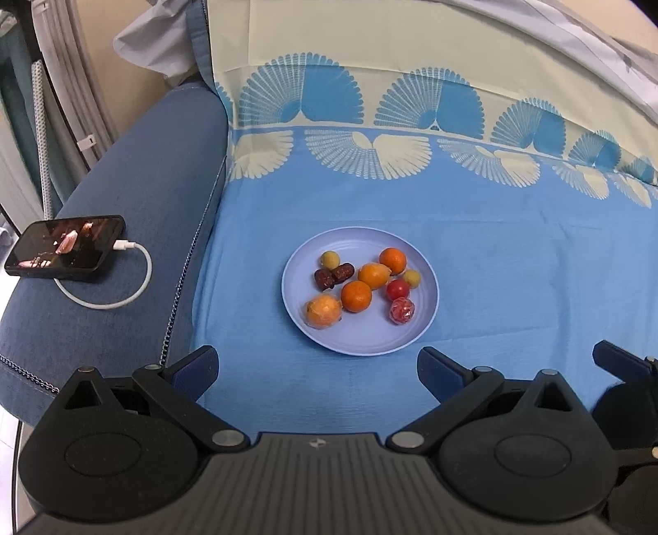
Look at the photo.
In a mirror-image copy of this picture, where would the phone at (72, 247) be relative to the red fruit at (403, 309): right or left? right
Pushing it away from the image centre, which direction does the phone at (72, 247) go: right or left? left
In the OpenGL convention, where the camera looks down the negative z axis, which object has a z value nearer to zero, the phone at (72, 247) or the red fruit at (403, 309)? the phone
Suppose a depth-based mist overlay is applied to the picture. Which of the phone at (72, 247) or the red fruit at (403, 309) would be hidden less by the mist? the phone
